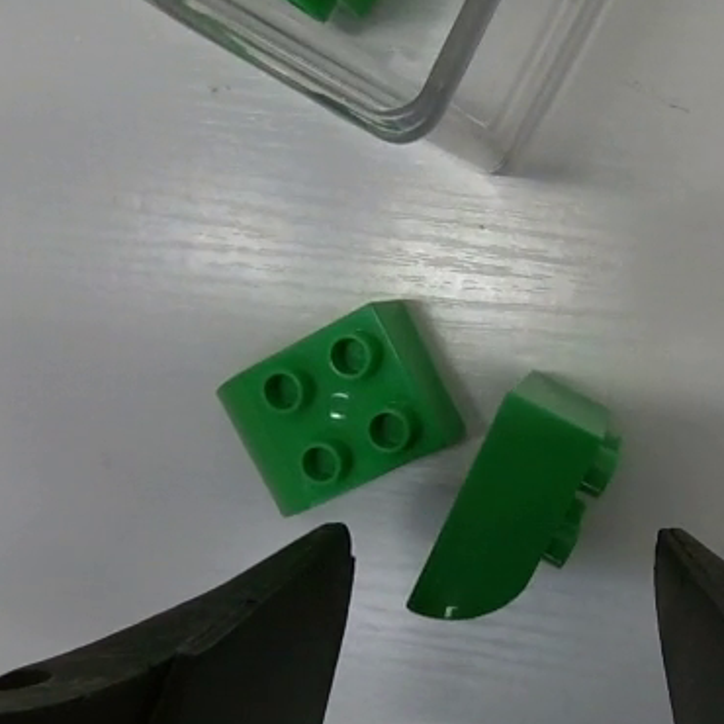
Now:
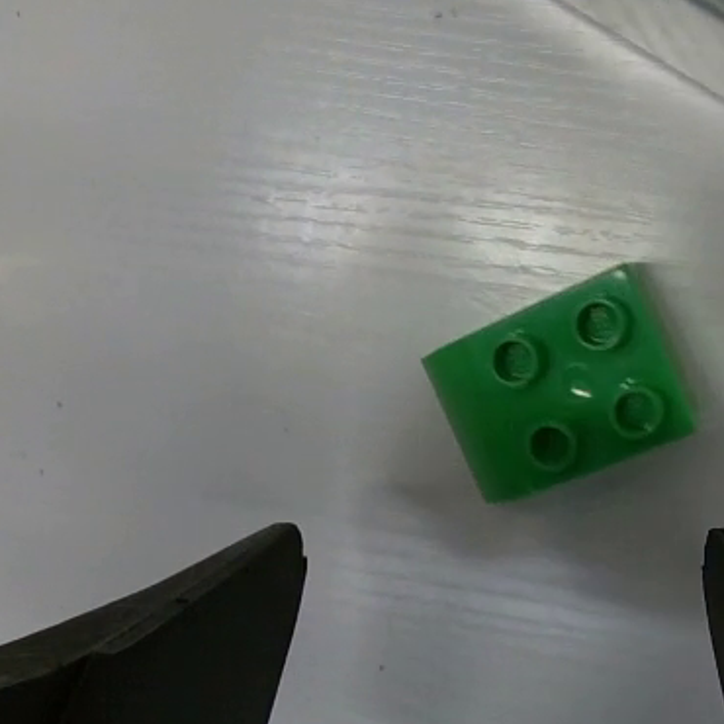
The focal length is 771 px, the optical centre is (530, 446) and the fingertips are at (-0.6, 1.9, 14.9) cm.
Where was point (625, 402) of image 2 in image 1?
[380, 421]
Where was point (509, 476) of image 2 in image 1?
[294, 492]
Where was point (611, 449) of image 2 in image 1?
[374, 462]
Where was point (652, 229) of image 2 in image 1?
[411, 270]
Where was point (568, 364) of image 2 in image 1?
[328, 392]
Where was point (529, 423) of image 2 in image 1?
[300, 445]
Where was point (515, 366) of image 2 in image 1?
[286, 395]
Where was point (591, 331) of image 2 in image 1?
[348, 362]
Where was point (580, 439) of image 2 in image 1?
[344, 456]
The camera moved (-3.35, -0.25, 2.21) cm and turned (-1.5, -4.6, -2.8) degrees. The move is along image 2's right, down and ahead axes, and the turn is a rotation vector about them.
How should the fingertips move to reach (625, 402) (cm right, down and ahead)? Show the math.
In image 1: (380, 421)
Lens distortion: small
Without the rotation = (380, 421) rotated by (1.5, 4.6, 2.8) degrees = (445, 395)
Shift in x = 445 - 625 = -180 px
Pixels from centre = 445 - 530 = -85 px
Depth = (focal length * move right - pixels from centre * move ahead) / shift = (771 * (-3.35) - (-85) * 2.21) / (-180) = (-2582.85 - (-187.85)) / (-180) = -2395 / (-180) = 13.3 cm
Right of the camera = (x - centre x) * depth / focal length = (625 - 530) * 13.3 / 771 = 1.6 cm
Down from the camera = (y - centre y) * depth / focal length = (402 - 446) * 13.3 / 771 = -0.8 cm
From the fingertips = (right, down, depth) - fingertips = (1.6, -0.8, 13.3) - (-0.6, 1.9, 14.9) = (2.2, -2.7, -1.6) cm
Would closing now pinch that exact spot? no
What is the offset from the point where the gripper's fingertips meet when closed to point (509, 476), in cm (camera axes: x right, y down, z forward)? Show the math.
In image 1: (294, 492)
Lens distortion: small
Without the rotation = (294, 492) rotated by (1.5, 4.6, 2.8) degrees = (359, 461)
Shift in x = 359 - 509 = -150 px
Pixels from centre = 359 - 530 = -171 px
Depth = (focal length * move right - pixels from centre * move ahead) / shift = (771 * (-3.35) - (-171) * 2.21) / (-150) = (-2582.85 - (-377.91)) / (-150) = -2204.94 / (-150) = 14.7 cm
Right of the camera = (x - centre x) * depth / focal length = (509 - 530) * 14.7 / 771 = -0.4 cm
Down from the camera = (y - centre y) * depth / focal length = (476 - 446) * 14.7 / 771 = 0.6 cm
From the fingertips = (right, down, depth) - fingertips = (-0.4, 0.6, 14.7) - (-0.6, 1.9, 14.9) = (0.2, -1.3, -0.2) cm
Would closing now pinch that exact spot? maybe
